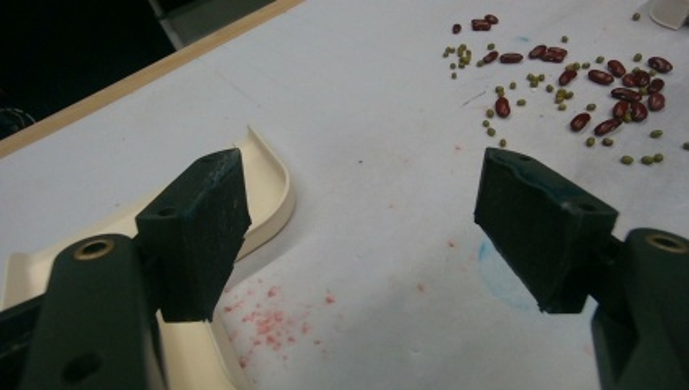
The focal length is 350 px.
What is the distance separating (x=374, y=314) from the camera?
168mm

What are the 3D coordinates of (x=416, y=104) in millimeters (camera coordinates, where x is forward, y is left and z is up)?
(262, -55, 67)

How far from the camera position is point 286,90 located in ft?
1.030

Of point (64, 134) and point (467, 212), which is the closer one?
point (467, 212)

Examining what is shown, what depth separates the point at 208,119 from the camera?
30.9cm

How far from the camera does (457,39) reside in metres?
0.309

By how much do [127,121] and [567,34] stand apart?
1.298ft

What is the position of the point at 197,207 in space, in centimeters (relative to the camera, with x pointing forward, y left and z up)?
(7.8, 3.2, -0.3)

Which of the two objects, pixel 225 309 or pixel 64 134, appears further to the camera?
pixel 64 134

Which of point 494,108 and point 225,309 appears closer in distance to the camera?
point 225,309

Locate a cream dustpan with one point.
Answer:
[265, 202]

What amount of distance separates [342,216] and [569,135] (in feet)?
0.483

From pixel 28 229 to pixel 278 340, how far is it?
0.745 ft

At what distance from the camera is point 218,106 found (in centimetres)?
32.0

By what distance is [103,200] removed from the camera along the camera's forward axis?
0.264 meters

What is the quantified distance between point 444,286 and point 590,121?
14.6 cm

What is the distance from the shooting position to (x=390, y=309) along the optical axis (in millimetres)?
168

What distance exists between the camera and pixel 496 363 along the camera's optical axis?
144mm
